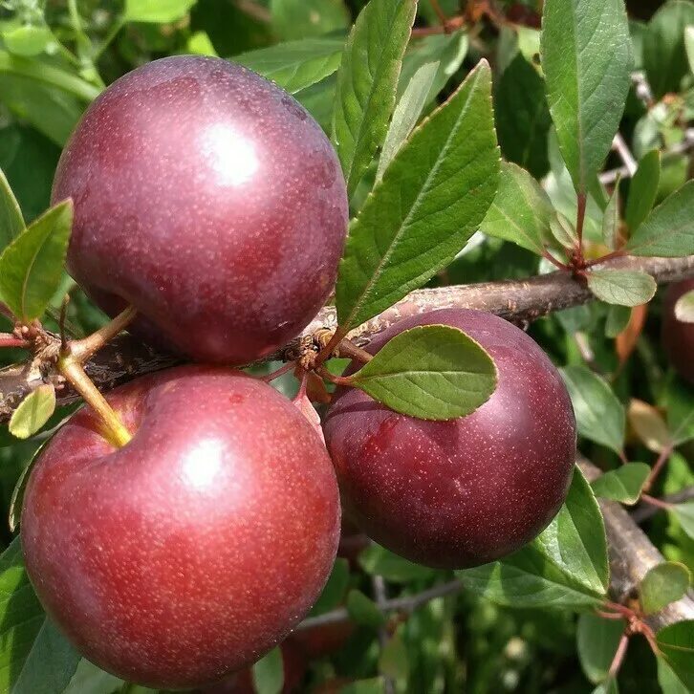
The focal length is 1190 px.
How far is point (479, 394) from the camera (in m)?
0.164
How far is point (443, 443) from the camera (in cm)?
17.7
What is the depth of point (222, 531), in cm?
15.5
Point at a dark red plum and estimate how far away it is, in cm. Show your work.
Location: (182, 527)
Endpoints: (67, 636), (299, 415)
Size in pixels = sqrt((299 - 67)^2 + (636 - 415)^2) = 320 px
True size: about 4.3 cm
Distance from the camera = focal length * true size / size in pixels = 1190 * 4.3 / 320 = 16.0 cm
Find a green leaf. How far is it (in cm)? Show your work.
Location: (422, 205)
Endpoints: (347, 327), (490, 73)
Size in pixels = sqrt((490 - 347)^2 + (327 - 73)^2) = 291 px
True size: about 4.2 cm
Distance from the camera = focal length * true size / size in pixels = 1190 * 4.2 / 291 = 17.2 cm
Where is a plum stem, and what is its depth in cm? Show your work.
Location: (94, 400)
Endpoints: (61, 352), (124, 444)
Size in pixels = sqrt((124 - 61)^2 + (444 - 352)^2) = 112 px
True size: about 1.5 cm
Distance from the camera = focal length * true size / size in pixels = 1190 * 1.5 / 112 = 15.9 cm
